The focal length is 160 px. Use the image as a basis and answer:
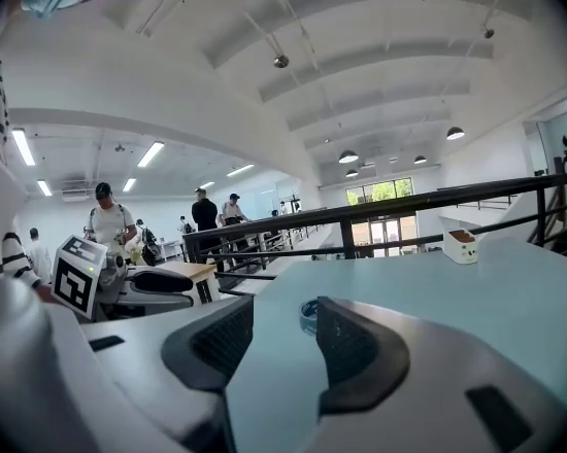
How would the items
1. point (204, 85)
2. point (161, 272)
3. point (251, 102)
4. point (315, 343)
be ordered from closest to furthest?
point (161, 272)
point (315, 343)
point (204, 85)
point (251, 102)

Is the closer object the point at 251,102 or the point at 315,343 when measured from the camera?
the point at 315,343

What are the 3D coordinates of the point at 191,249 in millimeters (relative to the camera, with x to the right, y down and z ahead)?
(-981, 258, 1510)

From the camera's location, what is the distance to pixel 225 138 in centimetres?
196.1

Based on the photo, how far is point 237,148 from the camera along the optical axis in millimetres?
2197

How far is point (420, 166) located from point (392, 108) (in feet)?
9.09

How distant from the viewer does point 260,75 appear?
7.302 feet

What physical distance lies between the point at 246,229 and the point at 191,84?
2.09 m

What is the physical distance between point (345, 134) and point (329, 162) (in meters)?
1.50

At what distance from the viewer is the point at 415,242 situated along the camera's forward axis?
696 millimetres

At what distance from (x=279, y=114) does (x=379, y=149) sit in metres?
4.08

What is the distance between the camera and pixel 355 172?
18.210 ft

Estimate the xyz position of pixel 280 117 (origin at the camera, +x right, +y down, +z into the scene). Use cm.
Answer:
(-5.6, -295.3, 367.3)

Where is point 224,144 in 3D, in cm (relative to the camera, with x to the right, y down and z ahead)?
(-83.6, -115.3, 194.3)

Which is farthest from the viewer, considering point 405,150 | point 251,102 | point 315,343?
point 405,150

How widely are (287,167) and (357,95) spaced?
2742 millimetres

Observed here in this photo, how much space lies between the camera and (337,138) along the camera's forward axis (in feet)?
15.55

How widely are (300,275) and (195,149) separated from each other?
4.83m

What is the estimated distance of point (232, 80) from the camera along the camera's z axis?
2.09m

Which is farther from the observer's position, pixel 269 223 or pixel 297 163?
pixel 297 163

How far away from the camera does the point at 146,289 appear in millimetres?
189

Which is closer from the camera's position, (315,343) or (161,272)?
(161,272)

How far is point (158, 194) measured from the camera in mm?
4824
